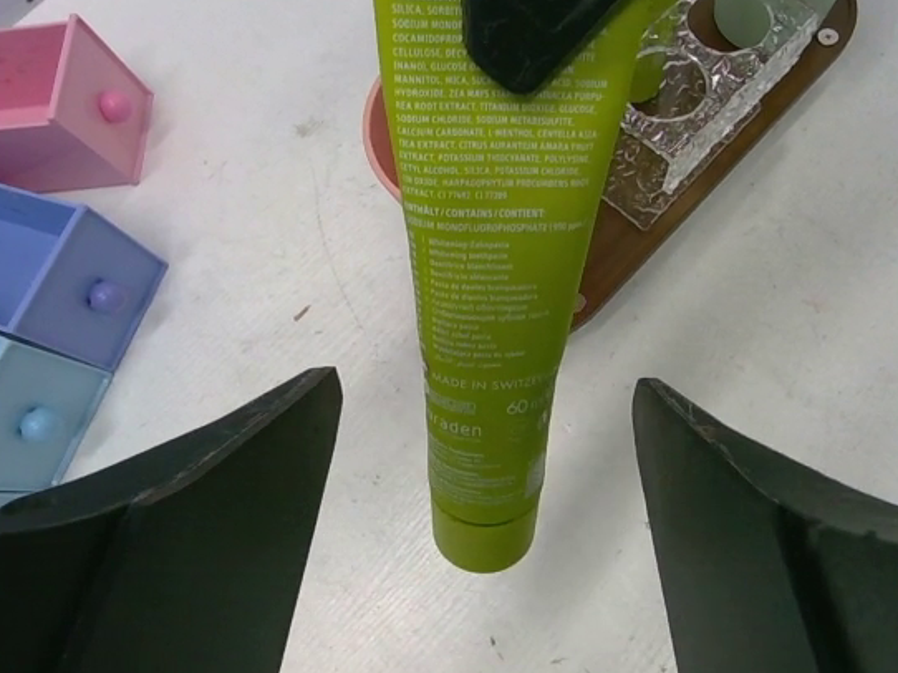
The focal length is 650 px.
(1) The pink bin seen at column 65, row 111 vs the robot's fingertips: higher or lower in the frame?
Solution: In the frame, the pink bin seen at column 65, row 111 appears higher than the robot's fingertips.
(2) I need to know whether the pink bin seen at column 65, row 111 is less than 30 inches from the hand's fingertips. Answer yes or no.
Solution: Yes
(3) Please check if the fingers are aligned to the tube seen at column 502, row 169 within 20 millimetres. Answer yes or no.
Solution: No
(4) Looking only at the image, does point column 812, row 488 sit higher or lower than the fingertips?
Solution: Point column 812, row 488 is lower in the image.
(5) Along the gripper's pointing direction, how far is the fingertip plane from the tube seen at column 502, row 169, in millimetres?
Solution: 8 millimetres more.
